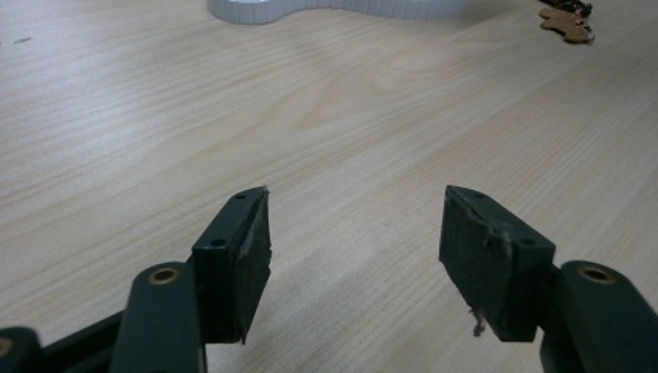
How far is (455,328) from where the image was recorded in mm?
120

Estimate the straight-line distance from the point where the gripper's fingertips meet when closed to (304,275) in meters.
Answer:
0.034

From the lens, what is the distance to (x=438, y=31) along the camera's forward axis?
265 mm

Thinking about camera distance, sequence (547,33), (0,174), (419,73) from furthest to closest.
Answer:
(547,33) → (419,73) → (0,174)

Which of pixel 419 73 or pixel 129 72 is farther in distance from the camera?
pixel 419 73

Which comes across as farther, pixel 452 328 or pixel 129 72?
pixel 129 72

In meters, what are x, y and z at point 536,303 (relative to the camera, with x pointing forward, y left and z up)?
(0.069, -0.043, -0.024)

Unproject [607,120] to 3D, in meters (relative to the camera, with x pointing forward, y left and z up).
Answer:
(0.216, -0.180, 0.043)

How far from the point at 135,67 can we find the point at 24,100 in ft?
0.180

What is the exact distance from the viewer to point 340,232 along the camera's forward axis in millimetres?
140

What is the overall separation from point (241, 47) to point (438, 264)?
7.09 inches

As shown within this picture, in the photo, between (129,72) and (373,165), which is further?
(129,72)

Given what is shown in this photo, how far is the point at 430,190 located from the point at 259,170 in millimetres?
81

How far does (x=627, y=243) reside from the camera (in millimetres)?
154

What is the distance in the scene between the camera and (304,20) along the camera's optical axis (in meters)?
0.252

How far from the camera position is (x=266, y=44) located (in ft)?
0.738

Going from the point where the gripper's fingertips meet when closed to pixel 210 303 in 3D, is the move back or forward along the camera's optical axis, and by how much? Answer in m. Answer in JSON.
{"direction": "back", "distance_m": 0.045}

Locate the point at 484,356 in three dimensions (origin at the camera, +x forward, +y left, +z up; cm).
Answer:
(11.6, -5.4, -5.9)

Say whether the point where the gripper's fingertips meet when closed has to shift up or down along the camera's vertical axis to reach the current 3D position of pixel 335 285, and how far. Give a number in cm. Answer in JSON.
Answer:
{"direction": "down", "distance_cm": 2.9}

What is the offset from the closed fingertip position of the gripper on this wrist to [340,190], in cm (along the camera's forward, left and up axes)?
(4.0, 0.4, 0.6)

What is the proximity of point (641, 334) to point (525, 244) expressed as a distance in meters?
0.022

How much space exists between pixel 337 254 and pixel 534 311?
0.075 m

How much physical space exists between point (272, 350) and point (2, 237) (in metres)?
0.107

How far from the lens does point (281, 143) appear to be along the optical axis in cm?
16.8

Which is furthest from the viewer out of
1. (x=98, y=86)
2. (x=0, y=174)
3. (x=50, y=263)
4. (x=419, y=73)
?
(x=419, y=73)

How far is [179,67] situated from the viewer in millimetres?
198

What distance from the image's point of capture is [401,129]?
0.610ft
